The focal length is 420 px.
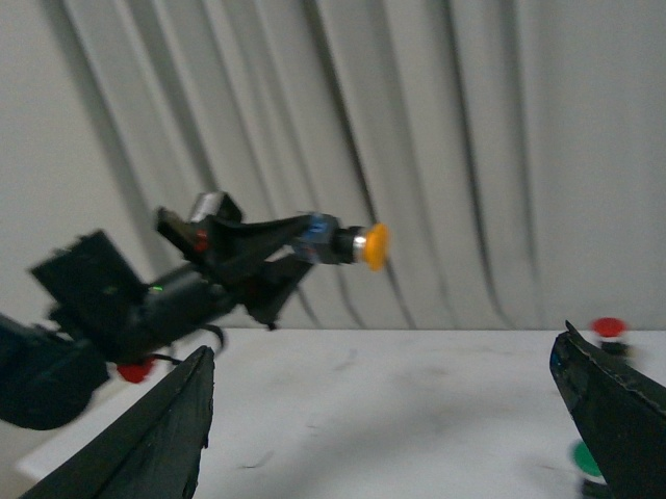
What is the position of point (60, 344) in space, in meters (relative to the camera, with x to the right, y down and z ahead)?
(-0.202, 0.067, 0.304)

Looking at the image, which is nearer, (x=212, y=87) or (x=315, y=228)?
(x=315, y=228)

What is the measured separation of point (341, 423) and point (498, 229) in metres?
0.35

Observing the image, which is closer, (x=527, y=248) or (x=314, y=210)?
(x=527, y=248)

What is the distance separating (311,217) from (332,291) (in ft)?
1.49

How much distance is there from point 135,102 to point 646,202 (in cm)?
84.7

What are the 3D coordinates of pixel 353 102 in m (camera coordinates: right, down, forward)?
(0.029, -0.221, 0.601)

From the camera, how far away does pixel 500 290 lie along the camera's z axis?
24.58 inches

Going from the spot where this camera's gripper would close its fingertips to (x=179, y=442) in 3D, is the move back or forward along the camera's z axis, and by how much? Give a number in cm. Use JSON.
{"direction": "back", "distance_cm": 1.9}

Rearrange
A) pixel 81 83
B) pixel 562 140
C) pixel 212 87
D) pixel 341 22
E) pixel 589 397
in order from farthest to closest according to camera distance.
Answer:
pixel 81 83 → pixel 212 87 → pixel 341 22 → pixel 562 140 → pixel 589 397

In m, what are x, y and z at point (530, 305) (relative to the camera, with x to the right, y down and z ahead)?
(0.295, 0.076, 0.619)

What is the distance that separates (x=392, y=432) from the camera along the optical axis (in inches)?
21.47

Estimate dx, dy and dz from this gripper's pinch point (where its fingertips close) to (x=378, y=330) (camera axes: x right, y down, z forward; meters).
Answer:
(0.075, 0.118, 0.672)

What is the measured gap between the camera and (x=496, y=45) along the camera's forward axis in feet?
1.60

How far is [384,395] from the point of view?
625mm

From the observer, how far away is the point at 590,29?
44.8cm

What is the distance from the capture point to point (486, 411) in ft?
1.76

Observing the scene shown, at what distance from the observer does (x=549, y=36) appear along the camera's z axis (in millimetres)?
465

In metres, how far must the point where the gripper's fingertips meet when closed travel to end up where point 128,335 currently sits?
0.27

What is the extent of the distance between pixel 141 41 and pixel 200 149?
0.673 feet

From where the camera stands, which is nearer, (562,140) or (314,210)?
(562,140)

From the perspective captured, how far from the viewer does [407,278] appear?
0.68 meters

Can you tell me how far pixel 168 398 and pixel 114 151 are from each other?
3.055 feet

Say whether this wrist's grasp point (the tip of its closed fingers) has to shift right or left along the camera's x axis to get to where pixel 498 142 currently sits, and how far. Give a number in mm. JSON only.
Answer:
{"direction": "right", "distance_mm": 206}

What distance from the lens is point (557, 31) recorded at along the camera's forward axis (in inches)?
18.11

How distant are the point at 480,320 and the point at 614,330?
0.617 feet

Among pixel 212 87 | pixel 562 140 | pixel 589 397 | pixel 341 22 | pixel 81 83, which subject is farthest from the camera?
pixel 81 83
